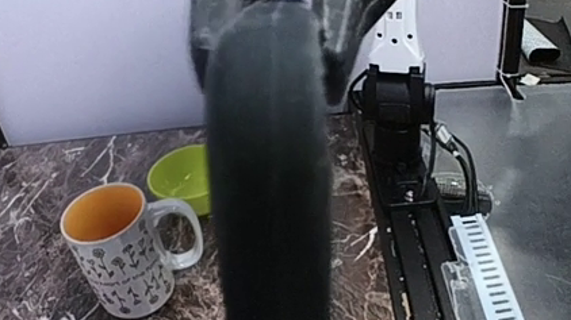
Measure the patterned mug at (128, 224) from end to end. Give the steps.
True span ≈ 13.2 cm
Edge pixels: (107, 185), (169, 297)
Span in pixels = √((169 - 107)² + (297 - 185)²) = 128 px
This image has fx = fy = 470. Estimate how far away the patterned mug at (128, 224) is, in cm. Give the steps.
Depth = focal length × true span / span in pixels = 470 × 13.2 / 128 = 48.5 cm
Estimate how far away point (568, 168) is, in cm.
55.6
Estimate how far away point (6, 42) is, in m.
0.767
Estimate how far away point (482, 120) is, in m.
0.678
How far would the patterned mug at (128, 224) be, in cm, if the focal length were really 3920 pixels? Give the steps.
Depth = focal length × true span / span in pixels = 3920 × 13.2 / 128 = 404.2 cm
